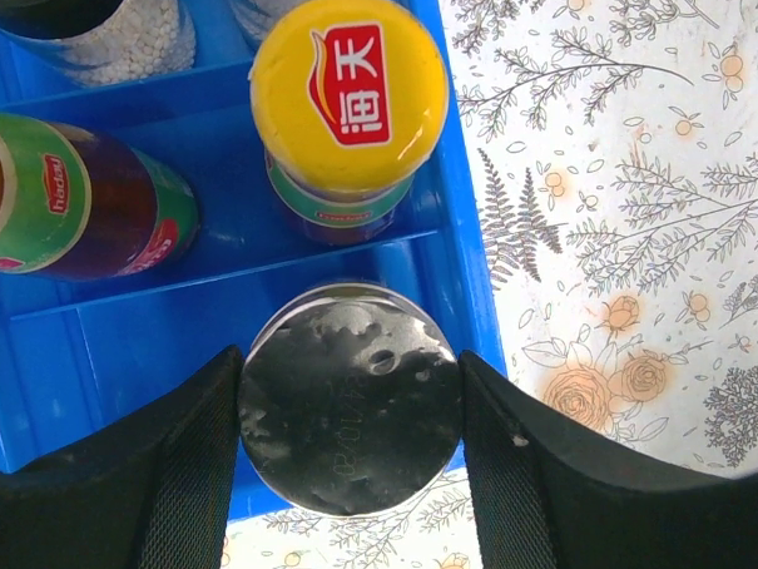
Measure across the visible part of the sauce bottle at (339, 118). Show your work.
True size ≈ 3.2 cm
Edges: (261, 138), (447, 91)
Apparent size = sqrt((447 - 261)^2 + (138 - 91)^2) = 192 px
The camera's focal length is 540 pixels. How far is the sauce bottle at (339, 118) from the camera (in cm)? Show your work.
Depth = focal length * true size / apparent size = 540 * 3.2 / 192 = 9.0 cm
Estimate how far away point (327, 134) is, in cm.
8.7
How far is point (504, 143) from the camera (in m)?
0.285
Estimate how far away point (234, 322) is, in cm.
28.0
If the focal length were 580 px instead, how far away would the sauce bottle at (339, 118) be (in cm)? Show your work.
Depth = focal length * true size / apparent size = 580 * 3.2 / 192 = 9.7 cm
